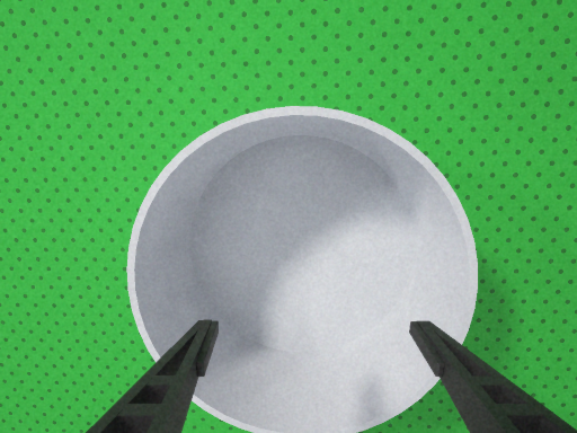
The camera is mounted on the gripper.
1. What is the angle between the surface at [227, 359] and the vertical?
Approx. 3 deg.
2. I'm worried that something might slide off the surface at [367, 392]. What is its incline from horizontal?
Approx. 88 deg.
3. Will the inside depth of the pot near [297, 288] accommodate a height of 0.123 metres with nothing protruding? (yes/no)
No.
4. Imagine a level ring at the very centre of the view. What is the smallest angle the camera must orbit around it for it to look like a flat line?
Approx. 80 deg.
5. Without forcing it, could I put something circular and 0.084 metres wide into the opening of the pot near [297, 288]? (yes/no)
Yes.
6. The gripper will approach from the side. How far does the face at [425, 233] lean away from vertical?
Approx. 3 deg.
